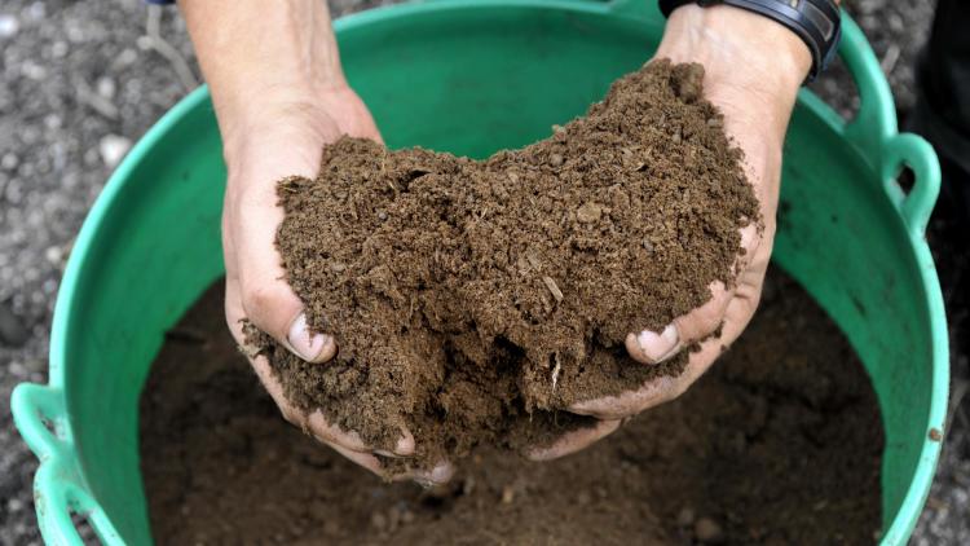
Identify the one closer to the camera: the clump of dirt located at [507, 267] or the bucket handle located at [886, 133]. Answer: Should be the clump of dirt.
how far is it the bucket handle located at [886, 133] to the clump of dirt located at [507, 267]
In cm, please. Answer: Straight line: 20.6 centimetres.
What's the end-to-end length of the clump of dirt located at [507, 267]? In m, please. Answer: Probably 0.197 metres.
